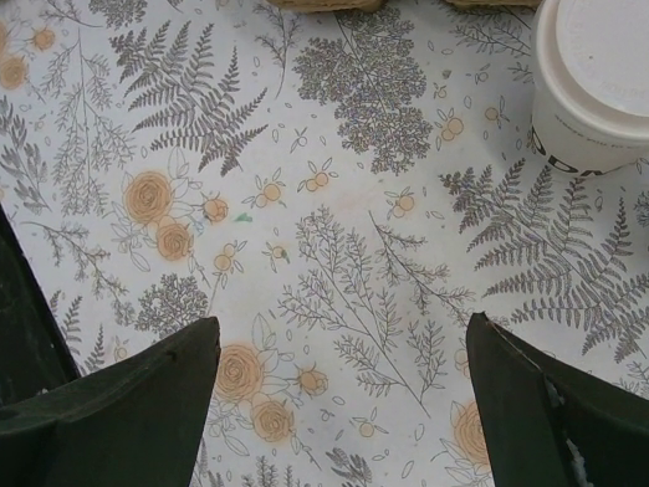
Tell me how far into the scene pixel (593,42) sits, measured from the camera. 19.4 centimeters
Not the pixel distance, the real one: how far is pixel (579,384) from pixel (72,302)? 37.5 centimeters
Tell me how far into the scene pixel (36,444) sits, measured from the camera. 6.4 centimeters
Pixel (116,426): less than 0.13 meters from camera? yes
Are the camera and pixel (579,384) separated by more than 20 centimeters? no
